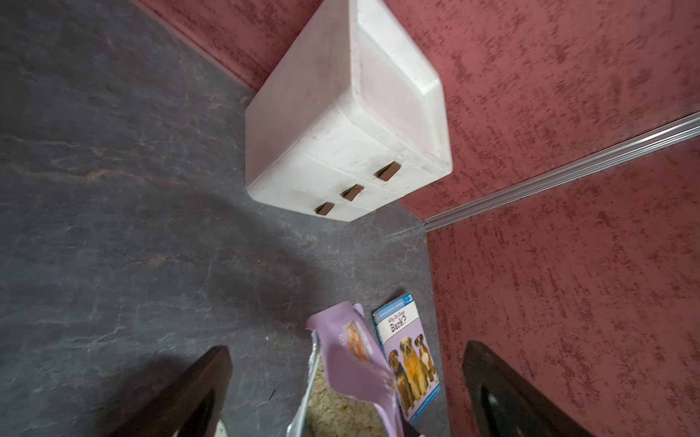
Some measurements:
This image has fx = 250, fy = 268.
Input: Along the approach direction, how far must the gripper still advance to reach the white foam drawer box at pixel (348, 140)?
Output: 25.2 cm.
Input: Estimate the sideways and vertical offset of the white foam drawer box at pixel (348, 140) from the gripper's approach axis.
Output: Right 0.2 cm, up 2.9 cm.
